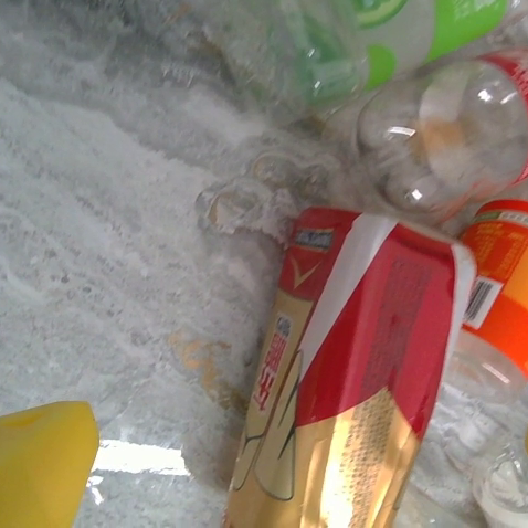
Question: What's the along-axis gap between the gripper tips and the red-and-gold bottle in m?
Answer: 0.046 m

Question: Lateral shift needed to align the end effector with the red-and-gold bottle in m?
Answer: right: 0.015 m

